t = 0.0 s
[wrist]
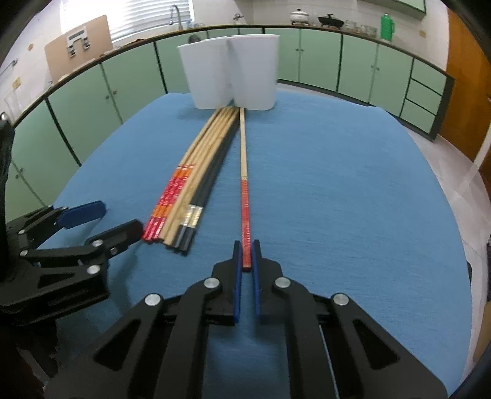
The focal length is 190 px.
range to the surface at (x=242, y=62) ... 211mm
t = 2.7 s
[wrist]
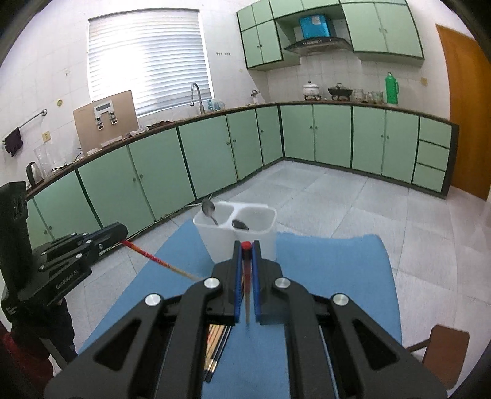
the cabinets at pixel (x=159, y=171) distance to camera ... 1409mm
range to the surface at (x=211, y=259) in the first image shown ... 129mm
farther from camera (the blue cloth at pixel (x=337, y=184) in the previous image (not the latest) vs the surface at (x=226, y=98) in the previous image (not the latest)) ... The surface at (x=226, y=98) in the previous image (not the latest)
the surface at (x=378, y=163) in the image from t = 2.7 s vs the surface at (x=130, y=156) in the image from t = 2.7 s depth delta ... 389mm
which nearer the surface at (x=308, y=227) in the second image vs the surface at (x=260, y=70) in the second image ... The surface at (x=308, y=227) in the second image
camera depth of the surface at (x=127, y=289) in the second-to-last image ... 114mm
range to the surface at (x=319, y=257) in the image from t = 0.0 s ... 123mm
